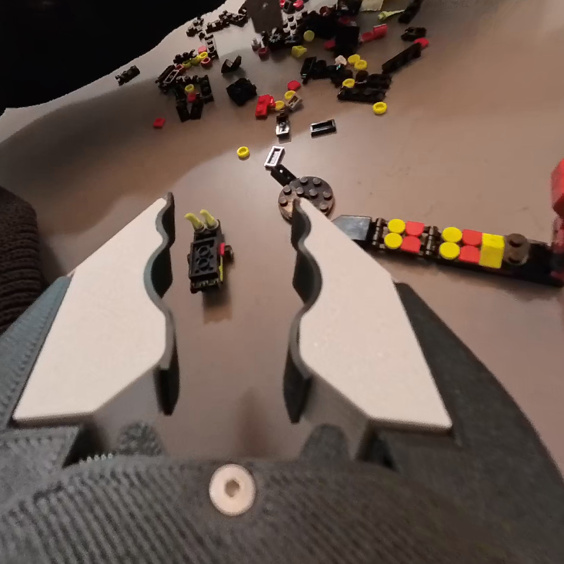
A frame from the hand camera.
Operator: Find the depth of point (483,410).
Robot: Point (483,410) sits about 7.2 cm away.
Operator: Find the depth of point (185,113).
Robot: Point (185,113) sits about 26.0 cm away.
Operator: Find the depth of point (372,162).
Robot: Point (372,162) sits about 21.9 cm away.
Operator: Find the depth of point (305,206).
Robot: Point (305,206) sits about 12.3 cm away.
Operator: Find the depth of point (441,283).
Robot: Point (441,283) sits about 18.7 cm away.
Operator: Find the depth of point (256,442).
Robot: Point (256,442) sits about 17.8 cm away.
